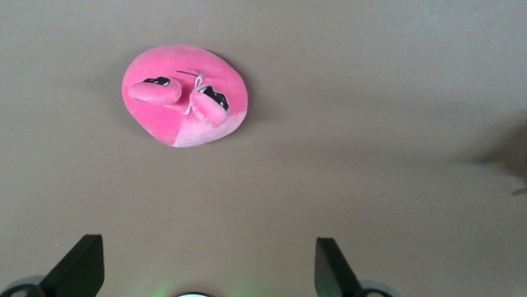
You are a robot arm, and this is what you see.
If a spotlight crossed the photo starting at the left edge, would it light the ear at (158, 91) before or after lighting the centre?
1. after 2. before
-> 2
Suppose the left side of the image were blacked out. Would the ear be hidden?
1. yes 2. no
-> 1
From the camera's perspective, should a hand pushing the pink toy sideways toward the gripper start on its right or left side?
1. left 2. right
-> 1
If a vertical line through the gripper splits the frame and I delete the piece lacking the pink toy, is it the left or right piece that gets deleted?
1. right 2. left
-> 1
